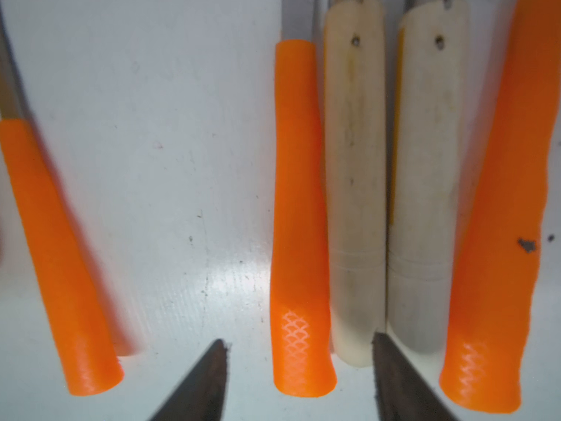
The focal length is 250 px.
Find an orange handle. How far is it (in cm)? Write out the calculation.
Pixel: (75, 317)
Opposite edges: (19, 119), (99, 392)
Size in the image = √((99 − 19)² + (392 − 119)²) = 284 px
Real size ≈ 13.7 cm
Distance from the camera = focal length × real size / size in the image = 250 × 13.7 / 284 = 12.1 cm
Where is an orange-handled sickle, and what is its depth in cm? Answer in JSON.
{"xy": [500, 248], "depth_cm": 8.9}
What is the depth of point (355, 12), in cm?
7.7
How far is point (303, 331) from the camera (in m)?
0.10
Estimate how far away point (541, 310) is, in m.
0.11
